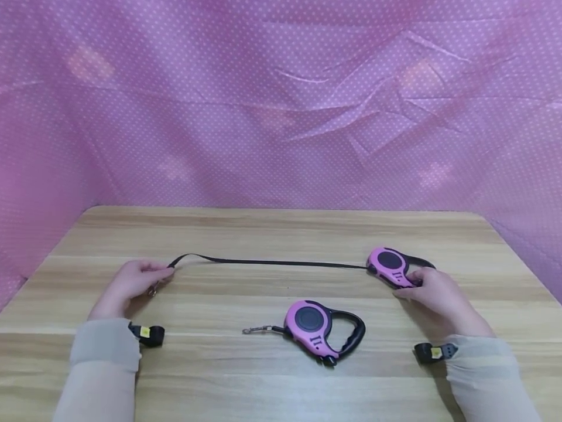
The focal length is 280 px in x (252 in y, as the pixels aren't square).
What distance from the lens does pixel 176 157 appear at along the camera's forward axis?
621mm

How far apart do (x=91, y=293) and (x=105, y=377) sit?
24.1cm

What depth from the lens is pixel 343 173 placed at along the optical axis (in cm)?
66.1

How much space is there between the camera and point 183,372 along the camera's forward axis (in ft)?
1.358

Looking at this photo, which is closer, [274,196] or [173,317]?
[173,317]

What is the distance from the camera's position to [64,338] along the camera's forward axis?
0.438 metres

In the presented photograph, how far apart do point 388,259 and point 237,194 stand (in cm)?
37.6

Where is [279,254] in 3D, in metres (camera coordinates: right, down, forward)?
(-0.003, 0.101, 0.590)

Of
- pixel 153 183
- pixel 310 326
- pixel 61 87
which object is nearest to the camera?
pixel 310 326

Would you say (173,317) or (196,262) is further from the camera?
(196,262)

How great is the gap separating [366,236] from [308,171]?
213 mm

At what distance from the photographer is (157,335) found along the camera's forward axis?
434 mm

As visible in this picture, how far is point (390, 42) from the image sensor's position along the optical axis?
493mm

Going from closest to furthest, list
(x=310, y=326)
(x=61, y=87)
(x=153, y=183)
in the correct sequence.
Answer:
(x=310, y=326) < (x=61, y=87) < (x=153, y=183)

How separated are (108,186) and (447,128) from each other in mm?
779

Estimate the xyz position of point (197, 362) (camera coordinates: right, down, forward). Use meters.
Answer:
(-0.127, 0.255, 0.425)

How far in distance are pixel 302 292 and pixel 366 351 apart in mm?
146

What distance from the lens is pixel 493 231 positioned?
2.261 ft

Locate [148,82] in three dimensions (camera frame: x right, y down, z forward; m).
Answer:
(-0.240, -0.258, 0.505)

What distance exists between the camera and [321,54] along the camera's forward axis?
480 mm

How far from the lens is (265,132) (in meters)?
0.597

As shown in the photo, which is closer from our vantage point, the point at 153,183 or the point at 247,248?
the point at 247,248

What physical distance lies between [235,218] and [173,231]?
0.150 metres
